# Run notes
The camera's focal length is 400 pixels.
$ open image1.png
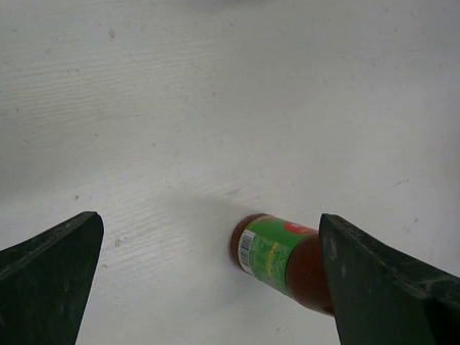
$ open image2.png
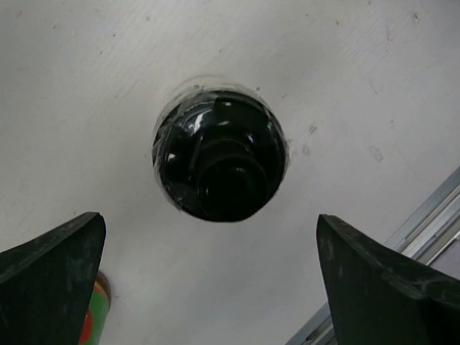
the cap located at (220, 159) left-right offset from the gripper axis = 0.4 cm right
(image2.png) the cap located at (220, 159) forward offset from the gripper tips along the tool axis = 0.8 cm
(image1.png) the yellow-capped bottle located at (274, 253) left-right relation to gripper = right
